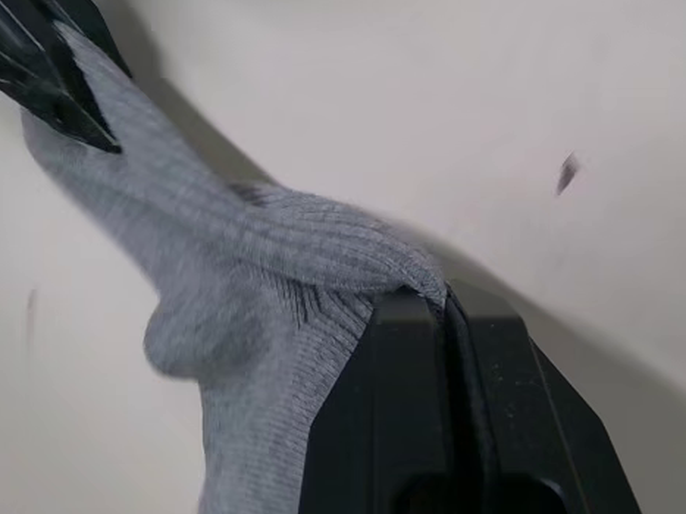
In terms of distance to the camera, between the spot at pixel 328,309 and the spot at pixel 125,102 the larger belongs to the spot at pixel 125,102.
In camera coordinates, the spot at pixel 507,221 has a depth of 12 cm.
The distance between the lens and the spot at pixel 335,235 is 11 cm.
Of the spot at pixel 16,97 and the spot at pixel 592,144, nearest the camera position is the spot at pixel 592,144.
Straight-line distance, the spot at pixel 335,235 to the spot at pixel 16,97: 11 cm.
